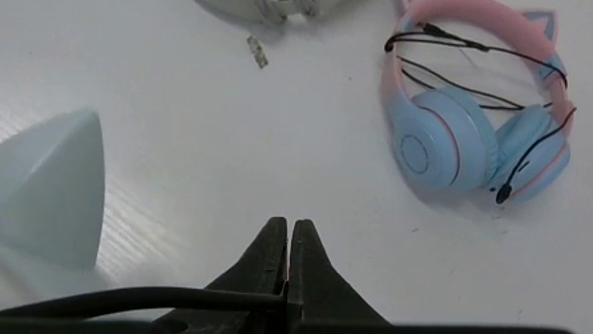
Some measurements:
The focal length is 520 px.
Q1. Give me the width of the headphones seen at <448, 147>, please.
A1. Maybe 175 millimetres.

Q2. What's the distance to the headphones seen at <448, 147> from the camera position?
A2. Maybe 393 millimetres.

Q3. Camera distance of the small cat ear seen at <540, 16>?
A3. Depth: 511 millimetres.

